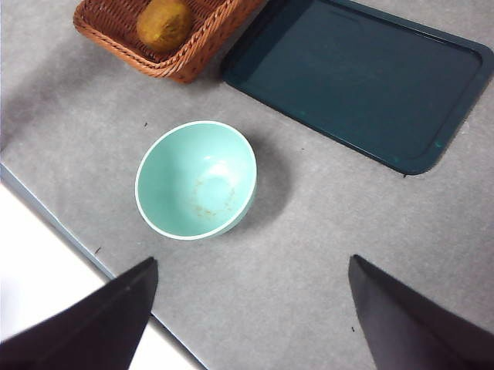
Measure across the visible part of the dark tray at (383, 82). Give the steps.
Real size ~ 26.9 cm
Opposite edges: (257, 17), (462, 118)
Size in the image = sqrt((462 - 257)**2 + (118 - 17)**2) = 229 px
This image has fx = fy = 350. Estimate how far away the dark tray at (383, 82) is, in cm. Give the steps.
Distance = focal length * real size / size in the image = 350 * 26.9 / 229 = 41.1 cm
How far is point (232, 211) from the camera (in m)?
0.357
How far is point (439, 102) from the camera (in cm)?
35.2
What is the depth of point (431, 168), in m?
0.332
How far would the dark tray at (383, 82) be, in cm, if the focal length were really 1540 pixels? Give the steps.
Distance = focal length * real size / size in the image = 1540 * 26.9 / 229 = 180.9 cm
